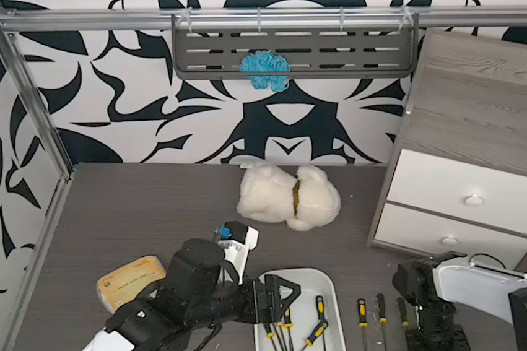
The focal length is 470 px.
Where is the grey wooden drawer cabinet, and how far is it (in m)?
(496, 146), 0.823 m
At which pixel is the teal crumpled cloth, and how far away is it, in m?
(264, 69), 0.925 m
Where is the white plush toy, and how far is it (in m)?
(306, 200), 1.050 m
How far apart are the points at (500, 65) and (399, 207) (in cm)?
33.8
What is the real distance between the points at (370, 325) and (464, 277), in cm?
33.5
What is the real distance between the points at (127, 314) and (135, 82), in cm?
68.0
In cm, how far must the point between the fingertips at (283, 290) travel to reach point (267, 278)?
9.0
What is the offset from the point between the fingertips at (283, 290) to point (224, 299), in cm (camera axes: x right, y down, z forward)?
-8.5, -0.6, -11.1
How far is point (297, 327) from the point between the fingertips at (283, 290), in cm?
21.6
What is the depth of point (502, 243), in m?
0.91
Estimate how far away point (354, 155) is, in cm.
125.2
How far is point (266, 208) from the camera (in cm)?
103.8
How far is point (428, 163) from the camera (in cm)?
82.0
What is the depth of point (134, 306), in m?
0.59
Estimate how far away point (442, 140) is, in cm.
82.4
